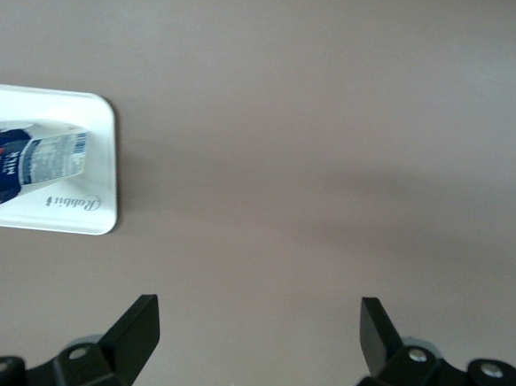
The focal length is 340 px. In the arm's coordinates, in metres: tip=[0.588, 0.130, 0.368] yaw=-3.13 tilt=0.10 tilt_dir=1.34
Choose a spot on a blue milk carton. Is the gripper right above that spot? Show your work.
Blue milk carton: pixel (42, 152)
Going straight down, the gripper lands at: (282, 168)
Error right in the picture ≈ -0.302 m
Error up in the picture ≈ 0.038 m
Picture right, in the arm's axes = (cos(yaw), sin(yaw)) = (cos(-3.13), sin(-3.13)) = (-1.000, -0.012)
Picture up, in the arm's axes = (-sin(yaw), cos(yaw)) = (0.012, -1.000)
Move = error right × picture right + error up × picture up = -0.302 × (-1.000, -0.012) + 0.038 × (0.012, -1.000) = (0.302, -0.034) m
New position = tip + move = (0.588, 0.130) + (0.302, -0.034) = (0.890, 0.096) m
Length of the move = √(0.302² + (-0.034)²) = 0.304 m
Lined up (within 0.02 m)? 0.304 ≥ 0.02, so no
